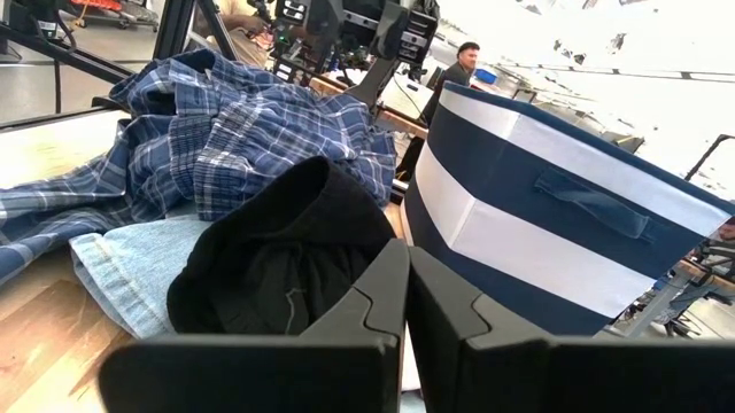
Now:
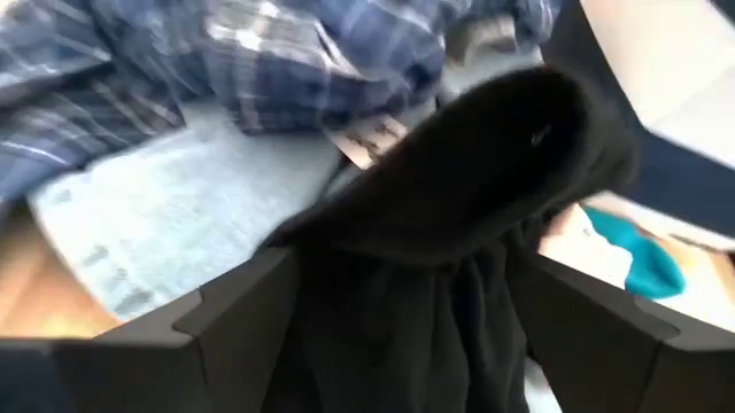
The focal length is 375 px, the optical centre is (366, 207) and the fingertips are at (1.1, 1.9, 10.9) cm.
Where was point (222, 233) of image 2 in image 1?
[178, 257]
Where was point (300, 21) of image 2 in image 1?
[237, 157]
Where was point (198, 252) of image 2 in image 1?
[161, 264]
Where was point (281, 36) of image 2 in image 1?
[228, 160]
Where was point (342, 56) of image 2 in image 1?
[253, 169]
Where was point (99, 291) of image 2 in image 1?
[97, 277]
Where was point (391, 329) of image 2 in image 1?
[260, 278]
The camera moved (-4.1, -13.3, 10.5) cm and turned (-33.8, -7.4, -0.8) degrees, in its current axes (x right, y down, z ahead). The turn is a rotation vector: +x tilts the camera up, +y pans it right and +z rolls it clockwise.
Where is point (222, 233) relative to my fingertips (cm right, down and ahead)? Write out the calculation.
Match in image 1: (178, 257)
Lens distortion: small
Without the rotation = (178, 257) rotated by (33.8, 7.4, 0.8) degrees = (221, 23)
Parallax in y = 23 - 233 = -210 px
Pixels from centre = 23 - 207 = -184 px
Depth = (focal length · move down - pixels from centre · move ahead) / parallax = (375 · (-13.3) - (-184) · 10.5) / (-210) = (-4987.5 - (-1932)) / (-210) = -3055.5 / (-210) = 14.6 cm
Right of the camera = (x - centre x) · depth / focal length = (222 - 366) · 14.6 / 375 = -5.6 cm
Down from the camera = (y - centre y) · depth / focal length = (233 - 207) · 14.6 / 375 = 1.0 cm
From the fingertips = (right, down, depth) - fingertips = (-5.6, 1.0, 14.6) - (1.1, 1.9, 10.9) = (-6.7, -0.9, 3.7) cm
Would closing now pinch that exact spot? no
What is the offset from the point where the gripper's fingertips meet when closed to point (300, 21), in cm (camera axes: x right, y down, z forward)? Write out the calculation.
Match in image 1: (237, 157)
Lens distortion: small
Without the rotation = (237, 157) rotated by (33.8, 7.4, 0.8) degrees = (262, -117)
Parallax in y = -117 - 21 = -138 px
Pixels from centre = -117 - 207 = -324 px
Depth = (focal length · move down - pixels from centre · move ahead) / parallax = (375 · (-13.3) - (-324) · 10.5) / (-138) = (-4987.5 - (-3402)) / (-138) = -1585.5 / (-138) = 11.5 cm
Right of the camera = (x - centre x) · depth / focal length = (300 - 366) · 11.5 / 375 = -2.0 cm
Down from the camera = (y - centre y) · depth / focal length = (21 - 207) · 11.5 / 375 = -5.7 cm
From the fingertips = (right, down, depth) - fingertips = (-2.0, -5.7, 11.5) - (1.1, 1.9, 10.9) = (-3.1, -7.6, 0.6) cm
Would closing now pinch that exact spot? no
